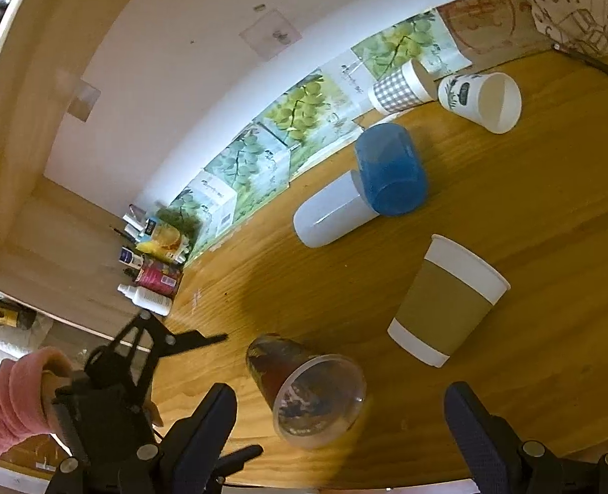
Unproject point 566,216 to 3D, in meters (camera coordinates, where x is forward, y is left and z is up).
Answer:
(0.193, -0.217, 0.038)

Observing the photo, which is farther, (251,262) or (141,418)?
(251,262)

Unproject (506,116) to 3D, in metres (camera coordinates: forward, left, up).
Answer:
(0.266, -0.212, 0.156)

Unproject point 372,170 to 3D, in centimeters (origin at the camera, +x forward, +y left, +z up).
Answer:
(30.3, -6.7, 7.9)

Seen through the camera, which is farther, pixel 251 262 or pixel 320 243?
pixel 251 262

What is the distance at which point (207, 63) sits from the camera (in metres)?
0.422

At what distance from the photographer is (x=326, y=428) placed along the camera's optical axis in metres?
0.221

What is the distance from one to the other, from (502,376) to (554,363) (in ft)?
0.136

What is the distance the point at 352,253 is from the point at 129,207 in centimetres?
57.4

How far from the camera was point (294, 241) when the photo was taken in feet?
1.397

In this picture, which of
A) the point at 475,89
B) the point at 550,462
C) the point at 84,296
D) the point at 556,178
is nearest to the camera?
the point at 550,462

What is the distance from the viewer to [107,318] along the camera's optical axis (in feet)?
1.788

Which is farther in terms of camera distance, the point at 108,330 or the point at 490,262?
the point at 108,330

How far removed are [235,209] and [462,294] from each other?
510mm

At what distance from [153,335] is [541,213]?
0.328 m

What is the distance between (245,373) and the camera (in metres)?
0.369

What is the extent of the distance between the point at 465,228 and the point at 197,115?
471 millimetres

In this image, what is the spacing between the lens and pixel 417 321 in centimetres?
19.4

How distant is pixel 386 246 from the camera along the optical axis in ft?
1.026

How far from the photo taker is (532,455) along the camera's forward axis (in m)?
0.053

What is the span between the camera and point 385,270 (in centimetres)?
29.9

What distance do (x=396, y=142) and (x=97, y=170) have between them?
60.4 centimetres

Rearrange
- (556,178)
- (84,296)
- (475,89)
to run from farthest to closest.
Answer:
(84,296) → (475,89) → (556,178)
